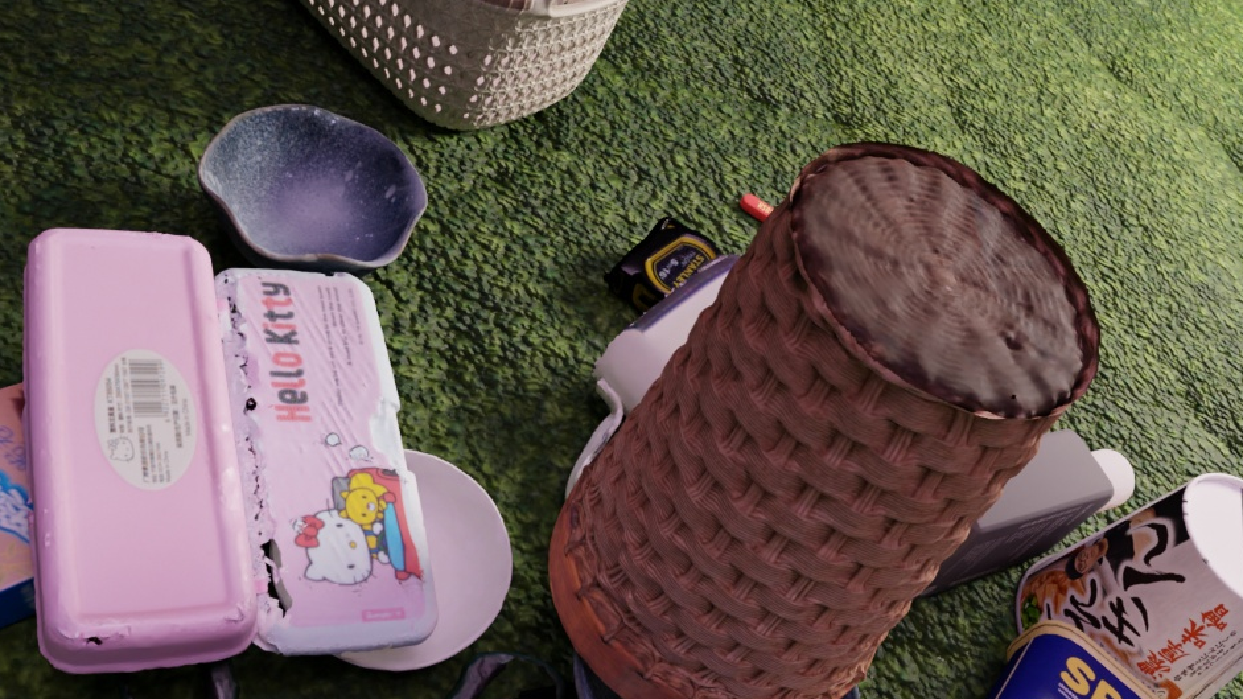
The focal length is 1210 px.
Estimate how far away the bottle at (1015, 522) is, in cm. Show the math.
Edge pixels: (922, 595), (1131, 466)
True size ≈ 14.0 cm
Size in pixels = √((1131 − 922)² + (595 − 466)²) = 246 px
Depth = focal length × true size / size in pixels = 1210 × 14.0 / 246 = 68.9 cm
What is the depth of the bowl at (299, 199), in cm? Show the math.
Edge pixels: (202, 189), (426, 189)
True size ≈ 11.5 cm
Size in pixels = 426 − 202 = 224 px
Depth = focal length × true size / size in pixels = 1210 × 11.5 / 224 = 62.1 cm
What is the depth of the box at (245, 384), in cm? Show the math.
Edge pixels: (183, 235), (183, 664)
True size ≈ 17.8 cm
Size in pixels = 664 − 235 = 429 px
Depth = focal length × true size / size in pixels = 1210 × 17.8 / 429 = 50.2 cm
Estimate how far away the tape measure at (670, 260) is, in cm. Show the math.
Edge pixels: (696, 230), (625, 302)
True size ≈ 6.0 cm
Size in pixels = √((696 − 625)² + (302 − 230)²) = 101 px
Depth = focal length × true size / size in pixels = 1210 × 6.0 / 101 = 71.9 cm
